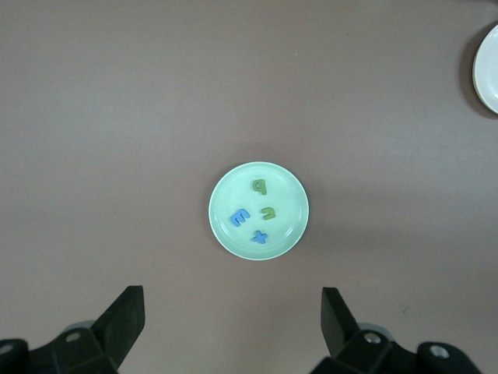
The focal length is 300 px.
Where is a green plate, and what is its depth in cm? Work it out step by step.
Pixel: (258, 202)
Edge pixels: (208, 211), (308, 211)
Apparent span = 308 - 208 = 100 px
Real span ≈ 20.0 cm
Depth = focal length · real span / apparent span = 300 · 20.0 / 100 = 60.0 cm
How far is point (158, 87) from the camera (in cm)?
59.0
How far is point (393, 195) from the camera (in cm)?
63.9
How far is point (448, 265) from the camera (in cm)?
66.3
